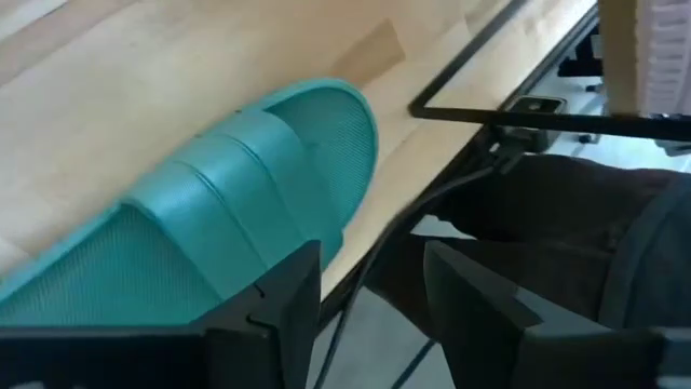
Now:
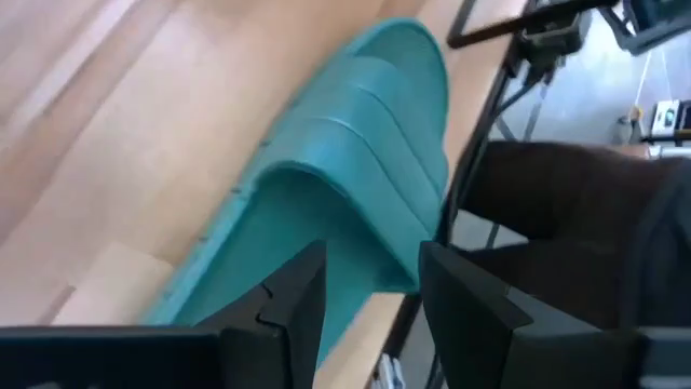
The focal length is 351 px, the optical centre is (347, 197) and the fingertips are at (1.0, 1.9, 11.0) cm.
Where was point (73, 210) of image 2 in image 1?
out of view
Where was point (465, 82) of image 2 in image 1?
[419, 151]
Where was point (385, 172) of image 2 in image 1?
[248, 244]
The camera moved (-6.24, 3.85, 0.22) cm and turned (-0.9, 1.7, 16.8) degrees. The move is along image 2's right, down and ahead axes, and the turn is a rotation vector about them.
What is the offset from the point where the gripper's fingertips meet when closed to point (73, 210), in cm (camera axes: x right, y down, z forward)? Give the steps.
Match in image 1: out of view, so can't triangulate
Estimated depth ≈ 13.5 cm
Right of the camera ≈ -10.7 cm
Down from the camera ≈ 0.5 cm
From the fingertips = (right, down, depth) - fingertips = (-10.7, 0.5, 13.5) - (1.0, 1.9, 11.0) = (-11.7, -1.4, 2.5) cm
Between the fingers? no
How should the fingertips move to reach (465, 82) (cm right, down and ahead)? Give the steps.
Match in image 1: (419, 151)
Lens distortion: small
With the camera's turn undone = (419, 151) rotated by (0.9, -1.7, -16.8) degrees = (391, 128)
Disparity in x = 391 - 465 = -74 px
Pixels from centre = 391 - 347 = 44 px
Depth = (focal length * move right - pixels from centre * move ahead) / disparity = (351 * (-6.24) - 44 * 0.22) / (-74) = (-2190.24 - 9.68) / (-74) = -2199.92 / (-74) = 29.7 cm
Right of the camera = (x - centre x) * depth / focal length = (465 - 347) * 29.7 / 351 = 10.0 cm
Down from the camera = (y - centre y) * depth / focal length = (82 - 197) * 29.7 / 351 = -9.7 cm
From the fingertips = (right, down, depth) - fingertips = (10.0, -9.7, 29.7) - (1.0, 1.9, 11.0) = (9.0, -11.6, 18.7) cm
Between the fingers? no
